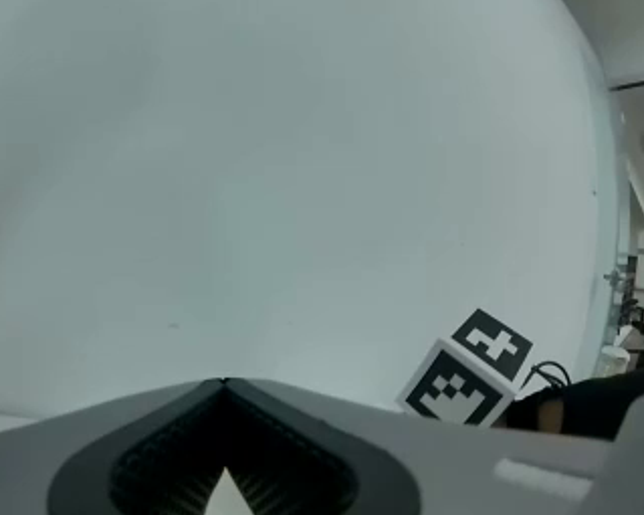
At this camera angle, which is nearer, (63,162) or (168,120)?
(63,162)

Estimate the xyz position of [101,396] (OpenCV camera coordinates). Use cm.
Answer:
(-27.7, 19.4, 31.5)

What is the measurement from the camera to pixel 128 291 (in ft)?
1.063

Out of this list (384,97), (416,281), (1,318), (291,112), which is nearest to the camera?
(1,318)

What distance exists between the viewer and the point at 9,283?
0.781ft

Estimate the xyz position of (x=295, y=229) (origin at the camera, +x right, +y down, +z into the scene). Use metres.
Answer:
(-0.037, -0.041, 0.445)

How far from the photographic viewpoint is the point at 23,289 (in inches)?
9.81

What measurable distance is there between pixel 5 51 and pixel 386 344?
0.756 metres

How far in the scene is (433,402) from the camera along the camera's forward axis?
0.678 feet

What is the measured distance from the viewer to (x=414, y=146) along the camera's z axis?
0.569 metres

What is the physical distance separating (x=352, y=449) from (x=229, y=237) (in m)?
0.353

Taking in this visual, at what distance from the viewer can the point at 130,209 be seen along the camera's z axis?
0.315 meters

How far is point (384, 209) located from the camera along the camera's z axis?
53.7 centimetres

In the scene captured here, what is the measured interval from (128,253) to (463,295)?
678 mm

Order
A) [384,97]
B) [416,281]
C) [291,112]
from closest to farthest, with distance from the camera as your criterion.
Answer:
[291,112], [384,97], [416,281]

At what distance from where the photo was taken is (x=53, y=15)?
22.0 cm

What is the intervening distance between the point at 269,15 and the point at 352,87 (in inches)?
7.03

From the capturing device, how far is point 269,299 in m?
0.434

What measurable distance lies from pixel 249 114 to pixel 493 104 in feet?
2.235

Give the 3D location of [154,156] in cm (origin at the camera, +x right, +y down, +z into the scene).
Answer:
(-20.2, -12.7, 32.4)

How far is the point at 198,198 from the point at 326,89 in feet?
0.888

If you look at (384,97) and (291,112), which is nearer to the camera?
(291,112)

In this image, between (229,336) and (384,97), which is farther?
(384,97)
